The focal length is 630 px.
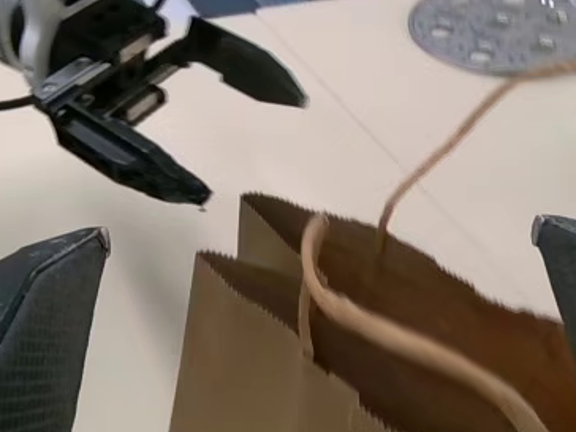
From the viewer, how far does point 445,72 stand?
0.67 m

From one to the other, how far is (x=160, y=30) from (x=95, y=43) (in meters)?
0.03

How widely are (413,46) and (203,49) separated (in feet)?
1.52

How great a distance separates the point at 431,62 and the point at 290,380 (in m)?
0.55

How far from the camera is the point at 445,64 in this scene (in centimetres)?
67.9

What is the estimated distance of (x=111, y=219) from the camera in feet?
1.46

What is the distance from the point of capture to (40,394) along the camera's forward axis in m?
0.07

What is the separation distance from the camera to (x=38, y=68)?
0.28m

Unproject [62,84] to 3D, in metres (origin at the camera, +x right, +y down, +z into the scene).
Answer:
(-0.098, -0.057, 0.265)

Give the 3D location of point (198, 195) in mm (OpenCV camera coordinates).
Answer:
(-36, -8, 250)

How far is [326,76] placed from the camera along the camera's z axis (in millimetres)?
643

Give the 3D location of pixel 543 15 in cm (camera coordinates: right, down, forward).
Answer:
(30.5, -24.1, 74.1)

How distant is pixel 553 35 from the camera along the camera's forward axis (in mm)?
726

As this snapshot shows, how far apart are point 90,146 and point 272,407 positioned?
0.414 ft

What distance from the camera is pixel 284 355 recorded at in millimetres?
206

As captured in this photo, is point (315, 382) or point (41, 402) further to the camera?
point (315, 382)

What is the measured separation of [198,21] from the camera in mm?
295

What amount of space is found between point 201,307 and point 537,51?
0.61 m

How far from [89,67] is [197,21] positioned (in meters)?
0.06
